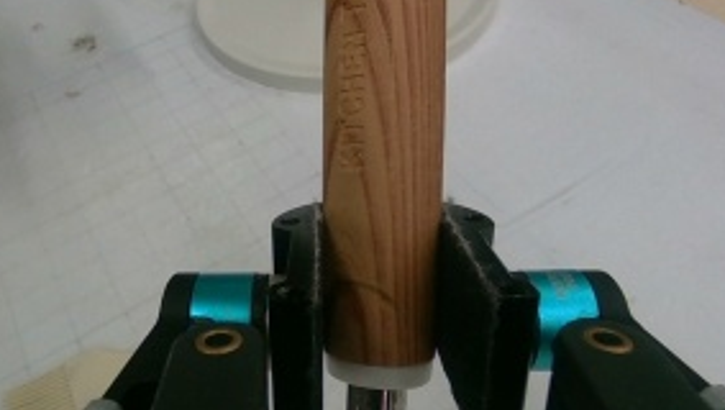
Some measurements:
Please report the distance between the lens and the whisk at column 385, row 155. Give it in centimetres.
I'd estimate 9.2 cm.

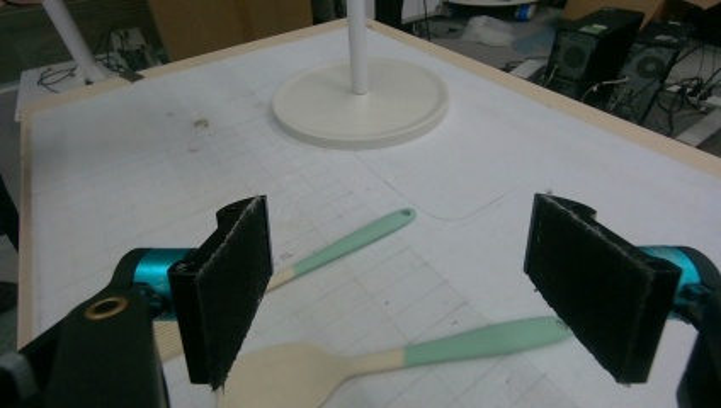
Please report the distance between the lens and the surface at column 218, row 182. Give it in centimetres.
I'd estimate 34.3 cm.

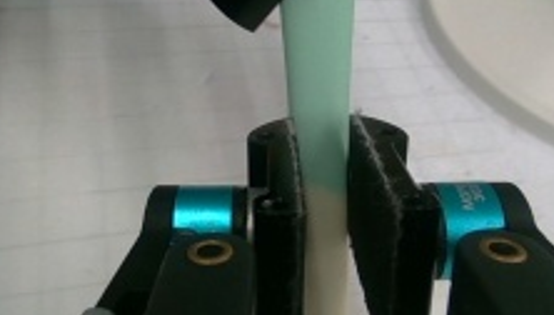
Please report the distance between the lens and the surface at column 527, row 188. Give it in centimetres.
I'd estimate 25.9 cm.

